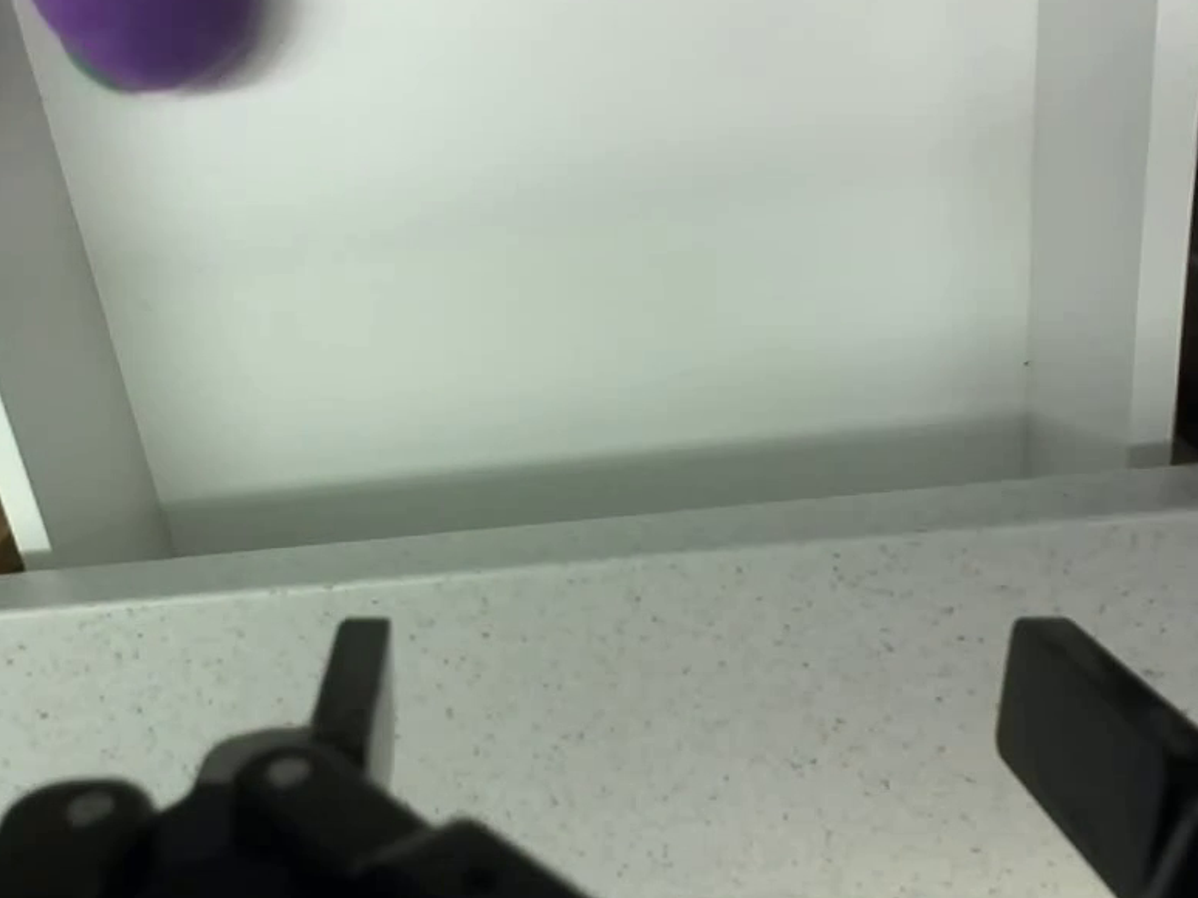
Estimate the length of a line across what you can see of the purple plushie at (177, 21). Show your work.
True span: about 7.0 cm
Opposite edges: (47, 21), (257, 21)
Span in the image = 257 - 47 = 210 px
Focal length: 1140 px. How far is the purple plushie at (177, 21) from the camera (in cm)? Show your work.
Depth = focal length * true span / span in the image = 1140 * 7.0 / 210 = 38.0 cm
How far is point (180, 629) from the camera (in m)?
0.342
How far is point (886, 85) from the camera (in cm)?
40.3
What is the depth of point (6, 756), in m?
0.369
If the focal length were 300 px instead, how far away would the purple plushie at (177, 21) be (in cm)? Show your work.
Depth = focal length * true span / span in the image = 300 * 7.0 / 210 = 10.0 cm
